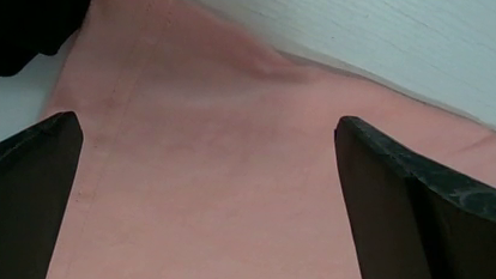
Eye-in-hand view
Along the camera's viewing axis, the cloth at (x=206, y=237) is 0.204 m out.
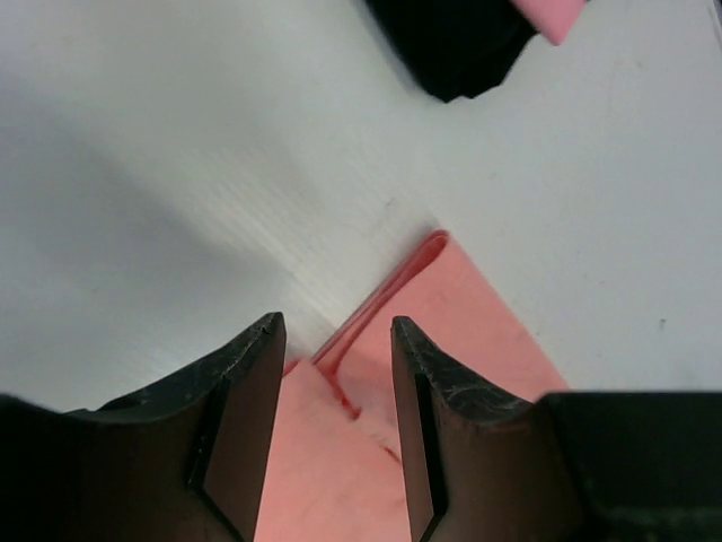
Along the camera's viewing axis, the black shirt at (x=451, y=46) is 0.195 m out.
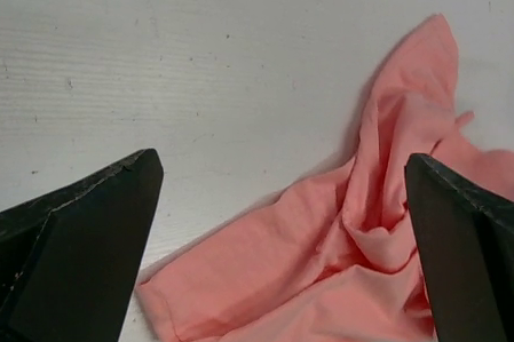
Along the camera's viewing axis, the flat white table board at (x=168, y=4) is 0.296 m out.
